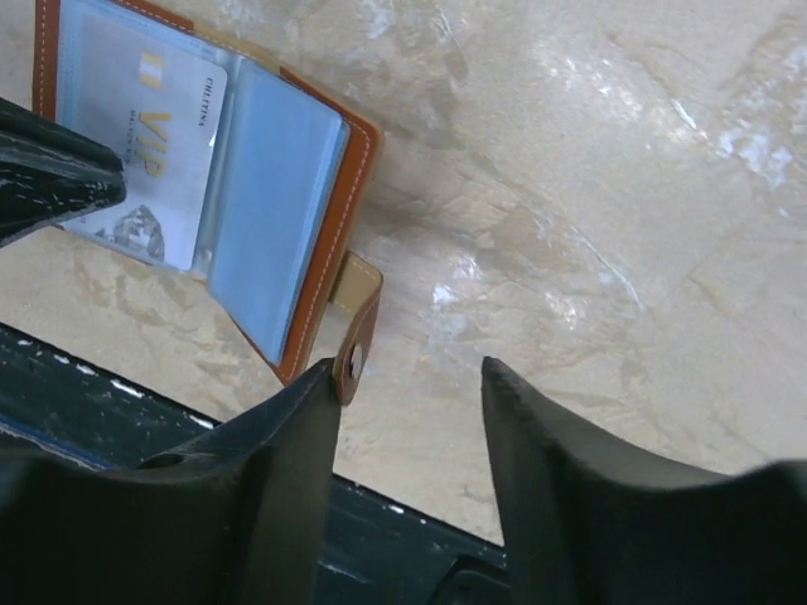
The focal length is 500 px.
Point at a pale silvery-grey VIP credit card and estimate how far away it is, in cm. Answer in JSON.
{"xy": [149, 100], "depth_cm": 18.3}
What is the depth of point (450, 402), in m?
0.24
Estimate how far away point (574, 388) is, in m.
0.23
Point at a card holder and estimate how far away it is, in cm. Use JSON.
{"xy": [254, 208], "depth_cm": 18.1}
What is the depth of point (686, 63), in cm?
16.6
